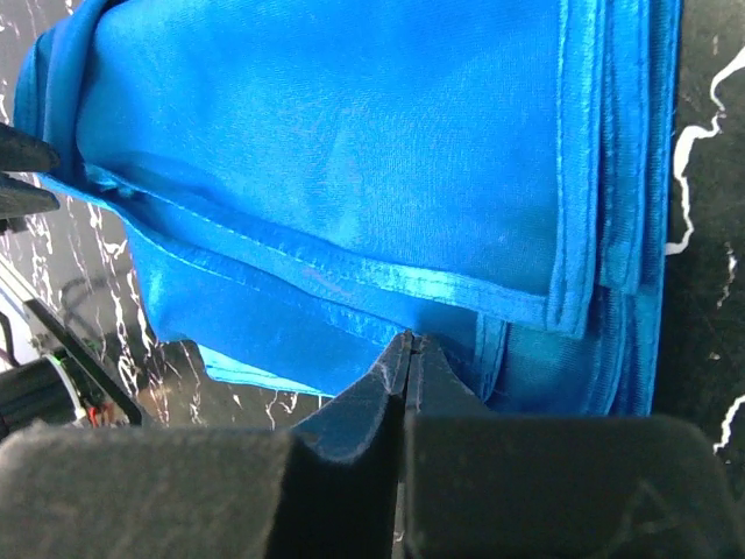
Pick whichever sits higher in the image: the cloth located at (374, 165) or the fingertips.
the cloth located at (374, 165)

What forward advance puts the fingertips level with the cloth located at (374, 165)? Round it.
4 centimetres

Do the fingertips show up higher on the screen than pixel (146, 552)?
yes

